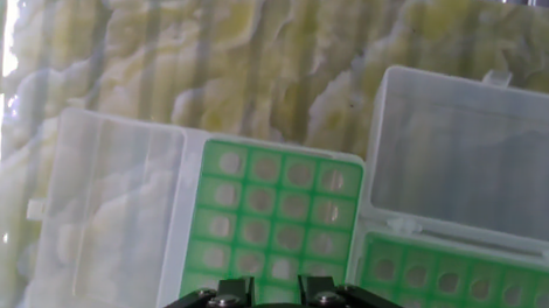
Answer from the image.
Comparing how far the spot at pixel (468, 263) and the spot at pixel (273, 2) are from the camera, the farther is the spot at pixel (273, 2).
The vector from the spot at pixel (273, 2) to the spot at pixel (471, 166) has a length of 19.3 cm.
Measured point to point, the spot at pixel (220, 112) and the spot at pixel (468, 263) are 21.2 cm apart.
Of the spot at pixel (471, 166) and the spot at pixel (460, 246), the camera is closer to the spot at pixel (460, 246).
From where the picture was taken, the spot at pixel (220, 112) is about 40.3 cm away.
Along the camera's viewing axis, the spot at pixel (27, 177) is 41.1 cm out.
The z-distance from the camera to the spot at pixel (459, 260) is 27.0 cm.
